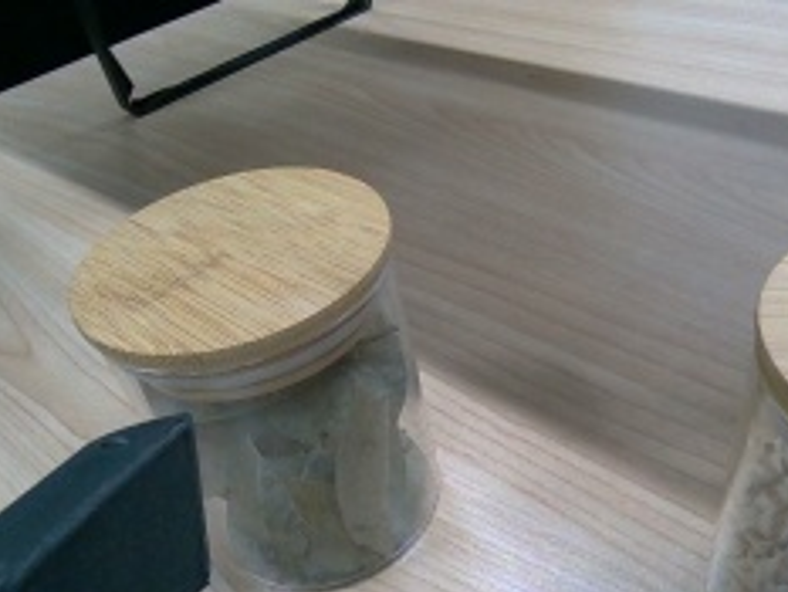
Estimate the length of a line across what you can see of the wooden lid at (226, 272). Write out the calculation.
Physical span ≈ 6.4 cm
Edges: (71, 312), (389, 232)
Span in the image = sqrt((389 - 71)^2 + (312 - 232)^2) = 328 px
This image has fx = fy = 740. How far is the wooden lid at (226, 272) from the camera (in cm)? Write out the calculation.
Distance from the camera = focal length * physical span / span in the image = 740 * 6.4 / 328 = 14.4 cm
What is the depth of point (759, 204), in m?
0.291
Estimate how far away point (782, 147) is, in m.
0.319
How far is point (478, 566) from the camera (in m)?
0.190
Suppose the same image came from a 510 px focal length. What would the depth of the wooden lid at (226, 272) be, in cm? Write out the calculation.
Distance from the camera = focal length * physical span / span in the image = 510 * 6.4 / 328 = 10.0 cm
